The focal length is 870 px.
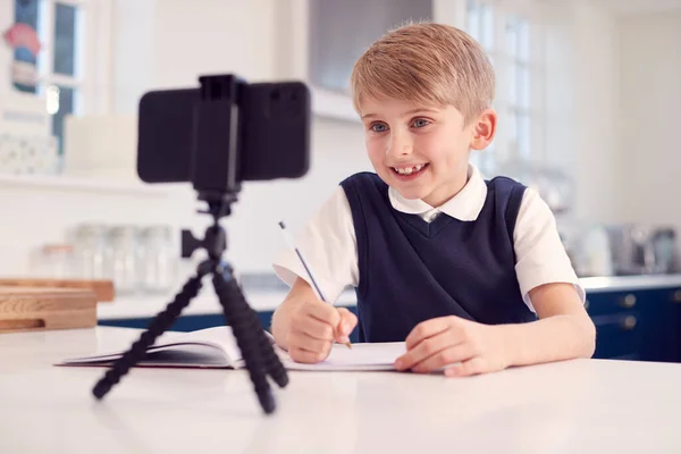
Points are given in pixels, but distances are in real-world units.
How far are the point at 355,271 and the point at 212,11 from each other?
2.00 meters

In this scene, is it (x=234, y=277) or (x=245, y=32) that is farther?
(x=245, y=32)

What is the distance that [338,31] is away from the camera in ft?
11.6

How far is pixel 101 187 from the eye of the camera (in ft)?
8.93

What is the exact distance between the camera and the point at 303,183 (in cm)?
350

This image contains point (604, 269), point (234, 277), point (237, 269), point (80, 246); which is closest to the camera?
point (234, 277)

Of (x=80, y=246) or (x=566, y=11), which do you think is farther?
(x=566, y=11)

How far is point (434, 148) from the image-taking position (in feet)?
3.98

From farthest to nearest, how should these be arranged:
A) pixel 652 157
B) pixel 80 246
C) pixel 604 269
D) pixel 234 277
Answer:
1. pixel 652 157
2. pixel 604 269
3. pixel 80 246
4. pixel 234 277

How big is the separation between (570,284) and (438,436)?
0.74 metres

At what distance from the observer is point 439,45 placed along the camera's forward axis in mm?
1229

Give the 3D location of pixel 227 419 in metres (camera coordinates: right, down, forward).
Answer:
(-0.08, 0.14, 0.61)

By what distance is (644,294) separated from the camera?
4.44m

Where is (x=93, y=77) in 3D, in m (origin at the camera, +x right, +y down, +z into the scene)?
(-0.85, -0.51, 2.98)

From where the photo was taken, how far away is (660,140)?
5715 mm

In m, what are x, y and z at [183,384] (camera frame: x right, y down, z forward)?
(-0.14, 0.14, 0.79)

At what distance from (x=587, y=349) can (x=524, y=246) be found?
0.23 metres

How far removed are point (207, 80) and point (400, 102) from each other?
0.59 m

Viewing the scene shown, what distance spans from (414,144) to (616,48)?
16.7 feet

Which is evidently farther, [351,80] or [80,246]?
[80,246]

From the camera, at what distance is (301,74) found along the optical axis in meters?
3.35

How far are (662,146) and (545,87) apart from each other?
0.92 metres

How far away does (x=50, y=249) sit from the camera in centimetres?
254
